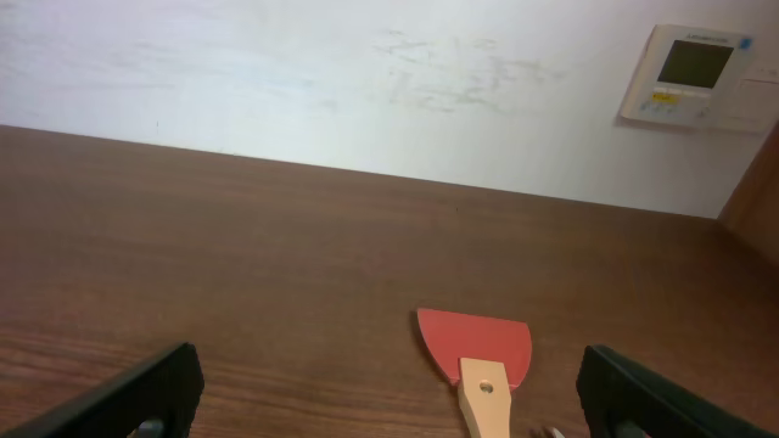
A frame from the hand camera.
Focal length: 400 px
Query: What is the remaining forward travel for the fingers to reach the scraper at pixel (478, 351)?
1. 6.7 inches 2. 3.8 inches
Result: 1. 6.7 inches
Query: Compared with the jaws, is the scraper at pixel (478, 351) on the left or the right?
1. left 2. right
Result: 2. right
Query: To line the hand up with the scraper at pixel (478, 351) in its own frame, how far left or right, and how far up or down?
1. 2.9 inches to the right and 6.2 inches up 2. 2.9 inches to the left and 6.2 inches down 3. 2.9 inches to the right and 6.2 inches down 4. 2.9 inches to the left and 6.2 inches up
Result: 3. 2.9 inches to the right and 6.2 inches down
